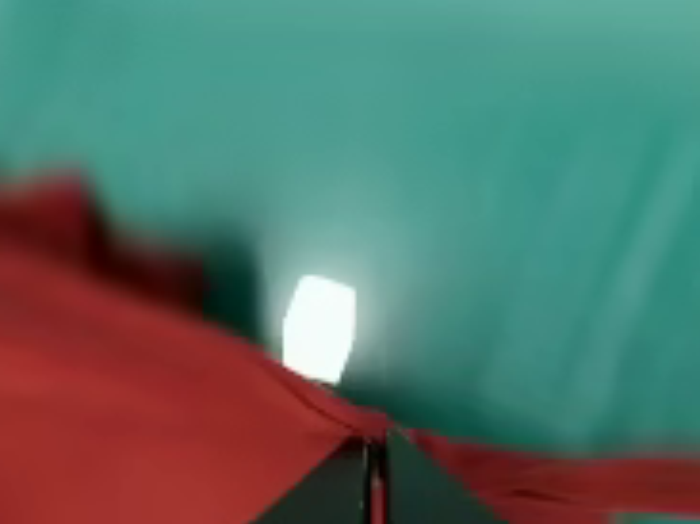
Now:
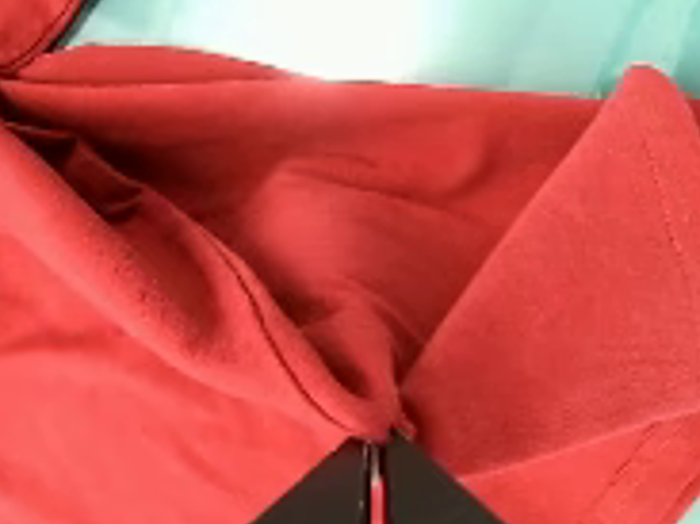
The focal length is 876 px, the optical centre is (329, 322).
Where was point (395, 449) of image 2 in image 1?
on the gripper
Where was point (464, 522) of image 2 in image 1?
on the gripper
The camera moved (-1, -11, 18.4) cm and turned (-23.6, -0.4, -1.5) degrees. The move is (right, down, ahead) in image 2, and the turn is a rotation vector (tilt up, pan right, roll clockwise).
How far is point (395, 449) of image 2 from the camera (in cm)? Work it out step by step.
Same point in image 1: it moves with the camera, so can't triangulate
Depth ≈ 15.4 cm
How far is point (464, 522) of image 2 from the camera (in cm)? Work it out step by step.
Same point in image 1: it moves with the camera, so can't triangulate
Depth ≈ 12.2 cm
